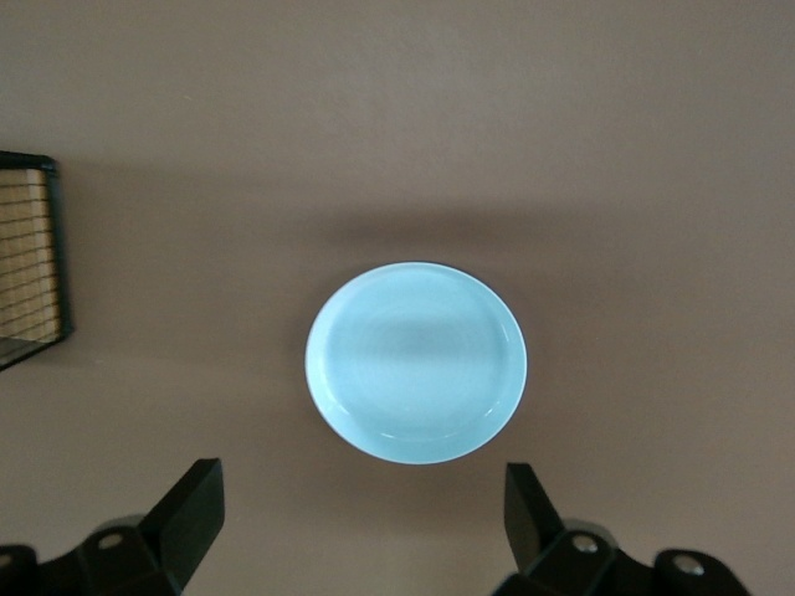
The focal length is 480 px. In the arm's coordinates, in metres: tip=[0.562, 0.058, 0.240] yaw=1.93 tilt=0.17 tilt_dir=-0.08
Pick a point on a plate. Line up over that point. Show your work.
Plate: at (417, 353)
Going straight down, the gripper lands at: (405, 292)
Offset right in the image ≈ 0.010 m
Offset up in the image ≈ -0.054 m
Image right, in the arm's axes = (cos(yaw), sin(yaw)) = (cos(1.93), sin(1.93)) = (-0.352, 0.936)
Image up, in the arm's axes = (-sin(yaw), cos(yaw)) = (-0.936, -0.352)
Move = offset right × image right + offset up × image up = 0.010 × (-0.352, 0.936) + (-0.054) × (-0.936, -0.352) = (0.047, 0.028) m
New position = tip + move = (0.562, 0.058) + (0.047, 0.028) = (0.609, 0.086) m
Length of the move = √(0.047² + 0.028²) = 0.055 m
Already lined up (within 0.02 m)? 0.055 ≥ 0.02, so no
